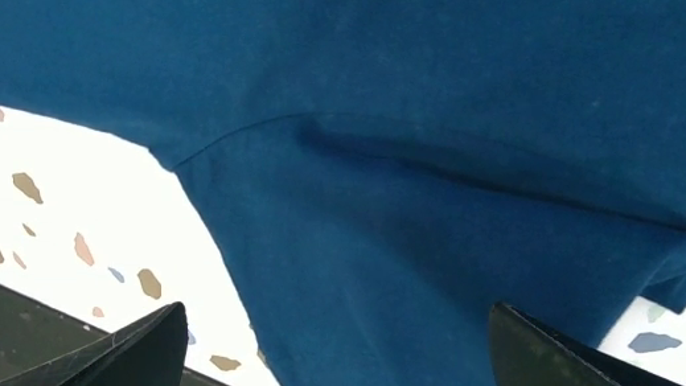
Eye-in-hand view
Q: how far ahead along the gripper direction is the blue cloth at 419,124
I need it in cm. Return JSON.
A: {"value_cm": 5.8}
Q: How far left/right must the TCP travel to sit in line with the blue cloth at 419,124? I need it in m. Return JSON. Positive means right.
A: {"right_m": 0.027}
